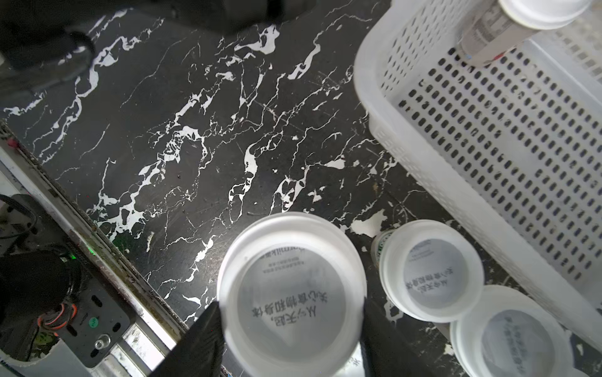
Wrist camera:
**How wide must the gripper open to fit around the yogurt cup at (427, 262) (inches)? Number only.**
2.9

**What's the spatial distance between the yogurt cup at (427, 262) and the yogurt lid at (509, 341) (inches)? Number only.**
3.0

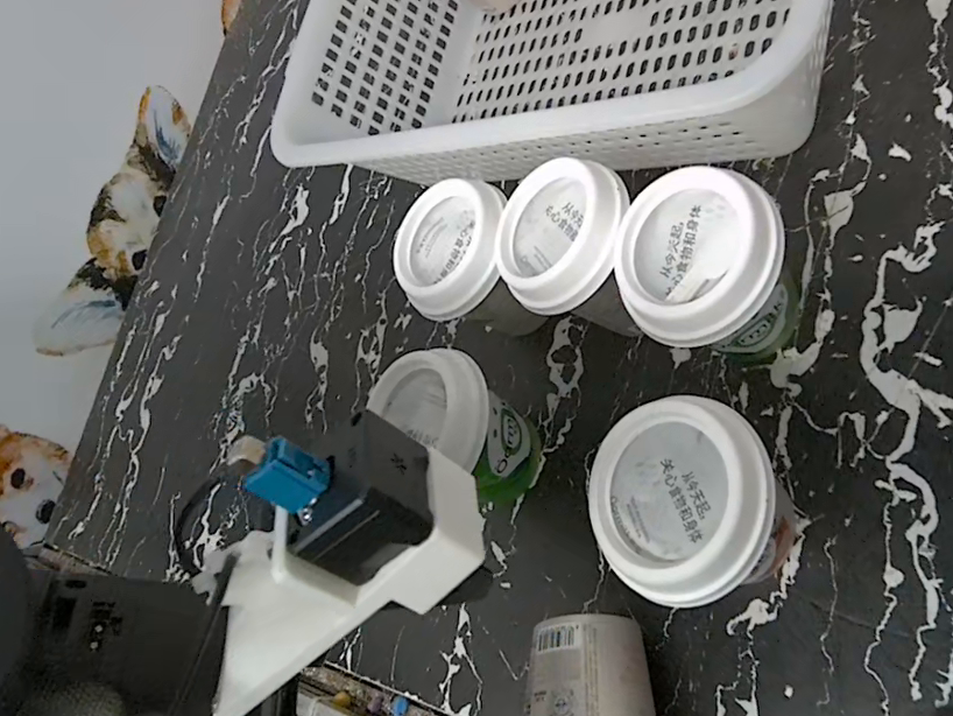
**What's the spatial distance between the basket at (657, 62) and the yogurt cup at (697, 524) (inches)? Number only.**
10.8

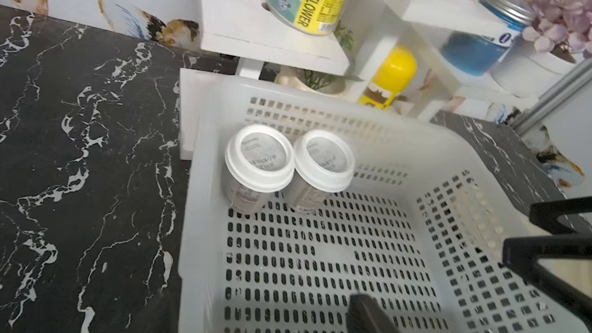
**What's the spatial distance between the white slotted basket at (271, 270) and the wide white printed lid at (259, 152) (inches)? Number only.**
4.4

